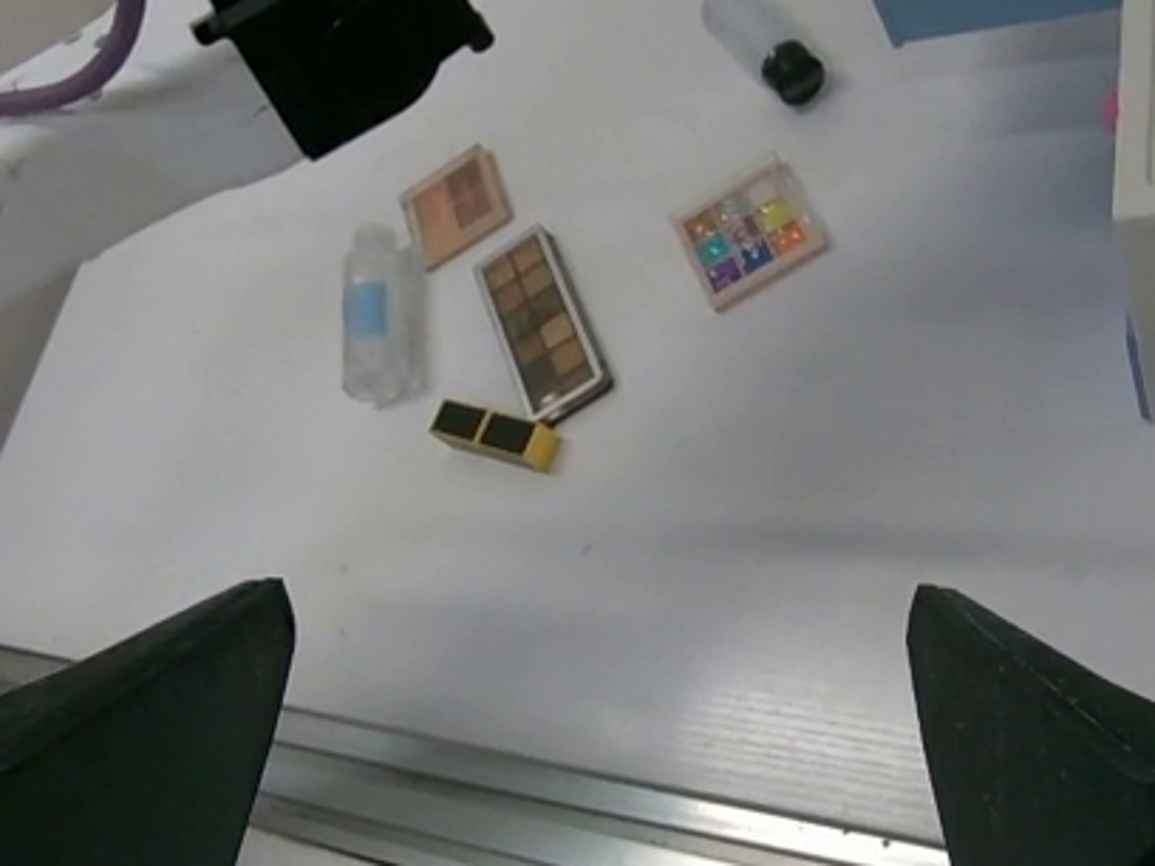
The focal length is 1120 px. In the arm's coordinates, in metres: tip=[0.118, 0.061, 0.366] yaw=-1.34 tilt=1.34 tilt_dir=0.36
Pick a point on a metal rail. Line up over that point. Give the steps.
Metal rail: at (638, 799)
Going straight down, the gripper lands at: (1042, 855)
Gap right in the image ≈ -0.179 m
Gap up in the image ≈ 0.033 m
Image right, in the arm's axes = (cos(yaw), sin(yaw)) = (cos(-1.34), sin(-1.34)) = (0.229, -0.973)
Image up, in the arm's axes = (-sin(yaw), cos(yaw)) = (0.973, 0.229)
Move = gap right * image right + gap up * image up = -0.179 * (0.229, -0.973) + 0.033 * (0.973, 0.229) = (-0.009, 0.182) m
Target = tip + move = (0.118, 0.061) + (-0.009, 0.182) = (0.109, 0.243) m
Distance to move = sqrt((-0.009)^2 + 0.182^2) = 0.182 m
Lined up before moving (within 0.02 m)? 0.182 >= 0.02, so no
